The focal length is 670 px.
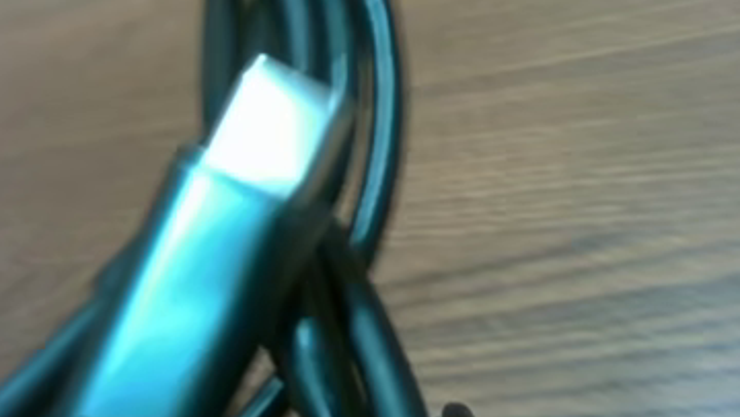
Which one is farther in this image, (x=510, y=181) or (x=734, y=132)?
(x=510, y=181)

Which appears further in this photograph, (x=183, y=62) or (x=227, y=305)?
(x=183, y=62)

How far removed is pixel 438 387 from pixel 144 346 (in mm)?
183

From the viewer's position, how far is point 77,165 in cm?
42.1

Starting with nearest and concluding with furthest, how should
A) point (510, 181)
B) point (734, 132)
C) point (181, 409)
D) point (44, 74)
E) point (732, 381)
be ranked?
point (181, 409)
point (732, 381)
point (734, 132)
point (510, 181)
point (44, 74)

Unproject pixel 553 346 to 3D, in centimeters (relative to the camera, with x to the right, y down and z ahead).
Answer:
(6.2, 4.6, 22.1)

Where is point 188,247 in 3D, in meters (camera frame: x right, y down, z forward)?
(-0.016, 0.004, 0.063)

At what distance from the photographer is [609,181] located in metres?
0.248

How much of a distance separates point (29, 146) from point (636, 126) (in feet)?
1.267

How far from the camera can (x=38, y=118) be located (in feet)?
1.578

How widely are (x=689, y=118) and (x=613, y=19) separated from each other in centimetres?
7.1

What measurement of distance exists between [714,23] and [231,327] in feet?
0.901

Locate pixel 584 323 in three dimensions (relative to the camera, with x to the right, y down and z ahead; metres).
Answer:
(0.073, 0.039, 0.221)

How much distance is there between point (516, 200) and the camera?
262mm

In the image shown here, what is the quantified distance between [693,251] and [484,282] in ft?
0.245

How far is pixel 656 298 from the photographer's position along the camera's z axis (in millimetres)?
214

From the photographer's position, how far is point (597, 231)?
23.8cm

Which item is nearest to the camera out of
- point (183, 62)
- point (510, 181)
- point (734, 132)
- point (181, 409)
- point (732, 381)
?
point (181, 409)

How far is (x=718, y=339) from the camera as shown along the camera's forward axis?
0.198 meters

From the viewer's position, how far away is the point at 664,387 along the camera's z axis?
0.198 m

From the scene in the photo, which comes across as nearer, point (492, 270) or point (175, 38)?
point (492, 270)

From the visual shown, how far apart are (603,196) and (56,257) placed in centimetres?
28.8

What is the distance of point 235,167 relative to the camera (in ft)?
0.213
